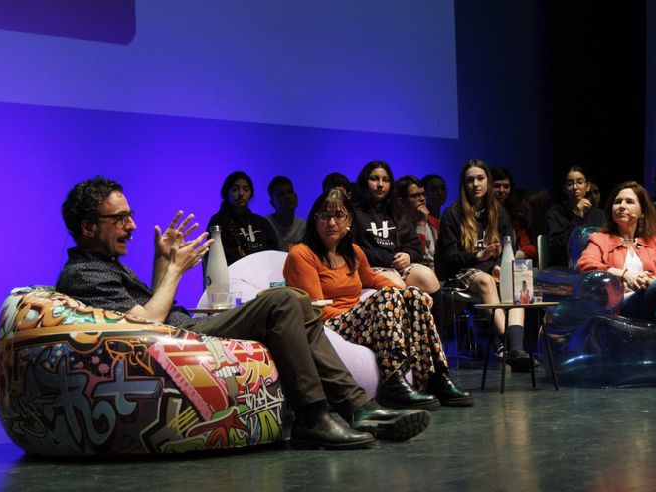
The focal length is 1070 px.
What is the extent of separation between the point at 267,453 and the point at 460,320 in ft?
13.7

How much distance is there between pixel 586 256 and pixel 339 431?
8.00ft

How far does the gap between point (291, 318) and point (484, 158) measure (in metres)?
5.98

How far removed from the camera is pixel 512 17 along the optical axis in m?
9.49

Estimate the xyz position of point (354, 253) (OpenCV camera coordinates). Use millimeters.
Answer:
(118, 36, 4804)

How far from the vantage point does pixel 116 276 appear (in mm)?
3677

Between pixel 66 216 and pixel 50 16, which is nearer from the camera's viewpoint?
pixel 66 216

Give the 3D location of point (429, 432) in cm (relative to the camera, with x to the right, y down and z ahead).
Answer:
(36, 67, 381)

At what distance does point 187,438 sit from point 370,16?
17.8ft

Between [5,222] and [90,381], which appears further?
[5,222]

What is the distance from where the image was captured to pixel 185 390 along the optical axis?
11.0ft

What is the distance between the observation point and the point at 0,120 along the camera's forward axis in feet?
20.9

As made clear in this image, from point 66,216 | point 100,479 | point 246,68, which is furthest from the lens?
point 246,68

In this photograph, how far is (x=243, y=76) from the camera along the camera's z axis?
7474 millimetres

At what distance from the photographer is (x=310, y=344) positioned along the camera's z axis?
3634 mm

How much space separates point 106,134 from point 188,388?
3.74 metres

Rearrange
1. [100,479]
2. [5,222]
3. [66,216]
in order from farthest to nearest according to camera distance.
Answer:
1. [5,222]
2. [66,216]
3. [100,479]

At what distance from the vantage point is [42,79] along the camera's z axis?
6545 millimetres

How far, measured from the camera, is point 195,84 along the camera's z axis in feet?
23.8

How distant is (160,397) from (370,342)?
3.83 ft

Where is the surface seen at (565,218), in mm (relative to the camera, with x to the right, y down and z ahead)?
(1543, -181, 6922)

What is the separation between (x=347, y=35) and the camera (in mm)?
8079

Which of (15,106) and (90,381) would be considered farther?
(15,106)
